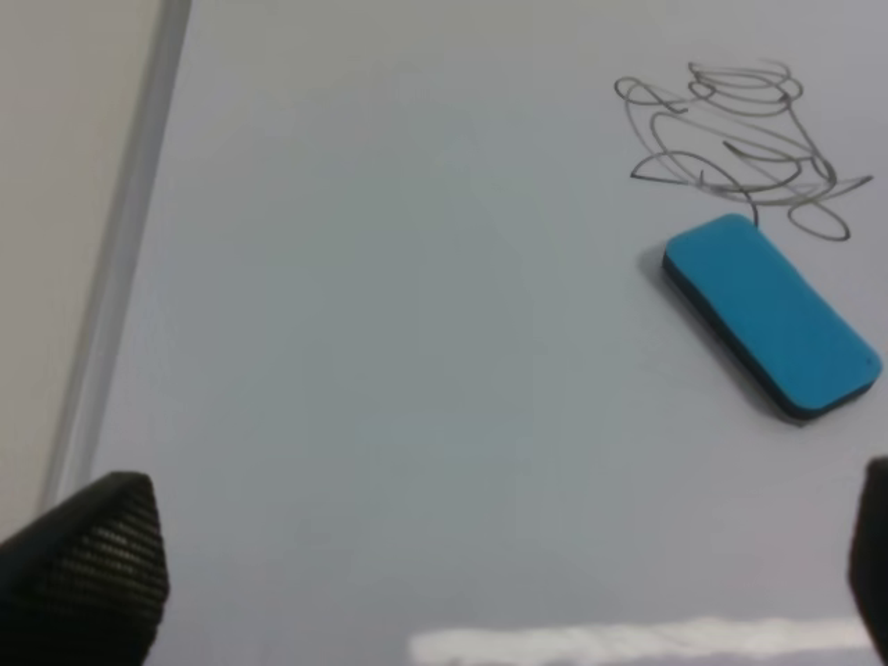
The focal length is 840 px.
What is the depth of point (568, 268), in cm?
42.1
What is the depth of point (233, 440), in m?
0.369
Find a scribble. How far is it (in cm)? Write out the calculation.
Position in the image: (729, 104)
Opposite edges: (614, 84), (866, 182)
Size in the image = √((866 - 614)² + (182 - 84)²) = 270 px
Actual size ≈ 14.5 cm
Distance from the camera = focal length · actual size / size in the image = 840 · 14.5 / 270 = 45.1 cm
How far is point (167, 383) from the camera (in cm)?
38.8
